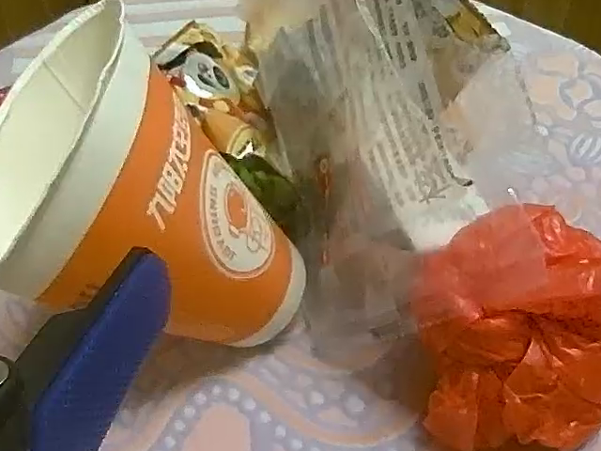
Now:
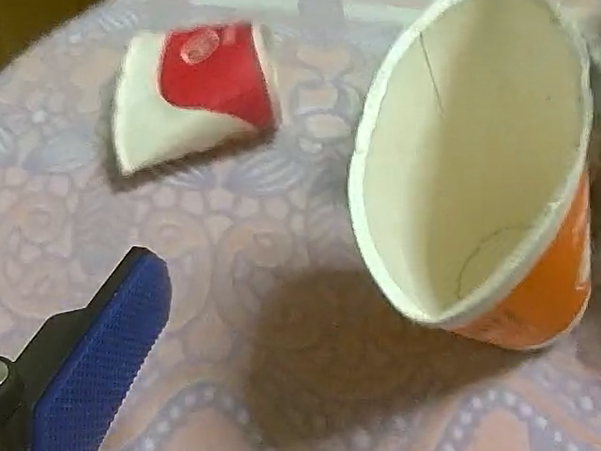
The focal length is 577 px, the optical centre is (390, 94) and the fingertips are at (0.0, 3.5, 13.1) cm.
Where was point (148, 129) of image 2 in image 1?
out of view
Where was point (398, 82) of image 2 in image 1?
[31, 110]
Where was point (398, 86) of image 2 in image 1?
[33, 113]
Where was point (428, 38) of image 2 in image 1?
[56, 67]
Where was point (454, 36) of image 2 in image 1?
[81, 61]
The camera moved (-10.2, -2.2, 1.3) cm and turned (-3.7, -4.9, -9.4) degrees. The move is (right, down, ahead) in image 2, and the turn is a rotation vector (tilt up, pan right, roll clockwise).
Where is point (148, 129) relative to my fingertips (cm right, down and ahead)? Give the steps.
In image 1: out of view, so can't triangulate
Depth ≈ 23.5 cm
Right of the camera ≈ -10.5 cm
Down from the camera ≈ 1.5 cm
From the fingertips = (right, down, depth) - fingertips = (-10.5, 1.5, 23.5) - (0.0, 3.5, 13.1) = (-10.5, -2.0, 10.4) cm
Between the fingers? no
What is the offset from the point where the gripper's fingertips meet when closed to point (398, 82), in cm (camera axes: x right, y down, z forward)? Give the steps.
In image 1: (31, 110)
Lens distortion: too large to triangulate
Depth ≈ 15.2 cm
Right of the camera = (x - centre x) * depth / focal length = (398 - 390) * 15.2 / 577 = 0.2 cm
Down from the camera = (y - centre y) * depth / focal length = (82 - 94) * 15.2 / 577 = -0.3 cm
From the fingertips = (right, down, depth) - fingertips = (0.2, -0.3, 15.2) - (0.0, 3.5, 13.1) = (0.2, -3.8, 2.1) cm
Between the fingers? no
